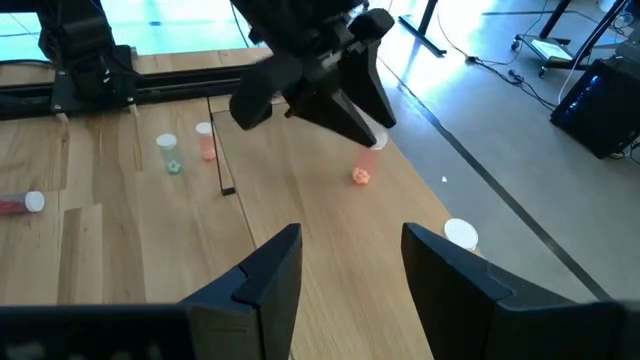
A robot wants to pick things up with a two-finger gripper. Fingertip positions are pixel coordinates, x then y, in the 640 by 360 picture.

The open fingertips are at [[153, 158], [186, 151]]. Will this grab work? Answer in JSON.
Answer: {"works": true}

